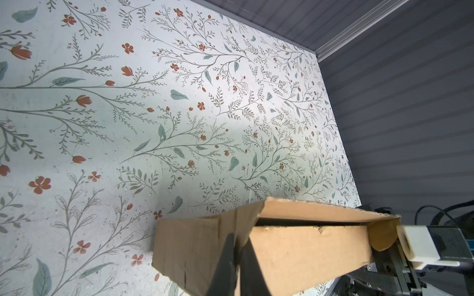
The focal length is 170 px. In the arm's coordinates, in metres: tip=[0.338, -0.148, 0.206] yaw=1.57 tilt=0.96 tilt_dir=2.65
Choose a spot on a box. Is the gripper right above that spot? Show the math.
Box: pixel (328, 253)
Spot straight below the gripper: (221, 240)
Offset right in the image ≈ 0.127 m
Offset up in the image ≈ -0.021 m
Image right, in the arm's axes = (cos(yaw), sin(yaw)) = (cos(1.57), sin(1.57)) = (0.001, 1.000)
Image up, in the arm's axes = (-sin(yaw), cos(yaw)) = (-1.000, 0.001)
Move = offset right × image right + offset up × image up = 0.127 × (0.001, 1.000) + (-0.021) × (-1.000, 0.001) = (0.021, 0.127) m
New position = tip + move = (0.338, -0.148) + (0.021, 0.127) = (0.359, -0.021) m
Length of the move = √(0.021² + 0.127²) = 0.129 m
Lined up (within 0.02 m)? 0.129 ≥ 0.02, so no
